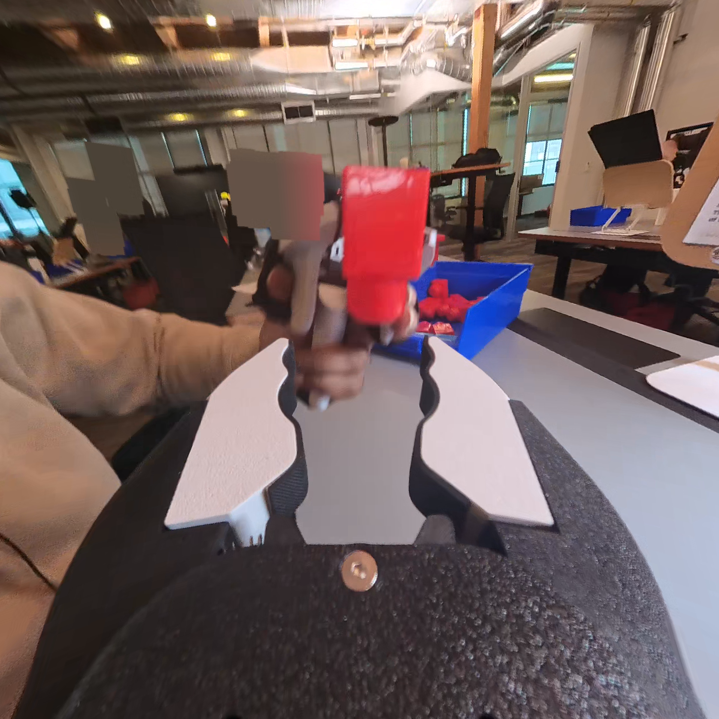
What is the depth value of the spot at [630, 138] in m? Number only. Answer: 1.47
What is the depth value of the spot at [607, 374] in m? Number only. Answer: 0.41
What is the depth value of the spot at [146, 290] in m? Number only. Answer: 3.83
